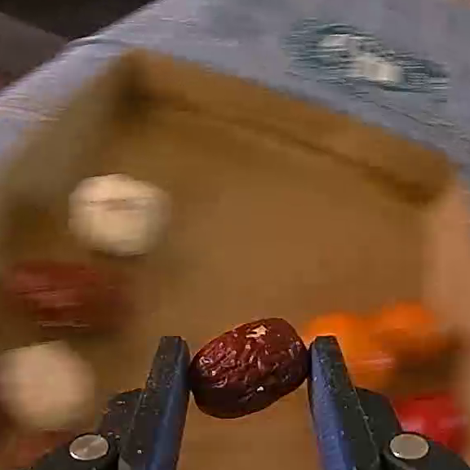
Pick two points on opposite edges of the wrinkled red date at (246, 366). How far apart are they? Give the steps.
True size ≈ 2.0 cm
Opposite edges: (228, 330), (267, 408)
Size in the image = sqrt((267 - 228)^2 + (408 - 330)^2) = 87 px
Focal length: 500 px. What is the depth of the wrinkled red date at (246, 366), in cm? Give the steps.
Distance from the camera = focal length * true size / size in the image = 500 * 2.0 / 87 = 11.5 cm
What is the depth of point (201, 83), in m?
0.27
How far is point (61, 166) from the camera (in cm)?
22.4
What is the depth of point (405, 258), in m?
0.26
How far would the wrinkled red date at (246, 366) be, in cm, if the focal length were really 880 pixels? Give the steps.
Distance from the camera = focal length * true size / size in the image = 880 * 2.0 / 87 = 20.2 cm
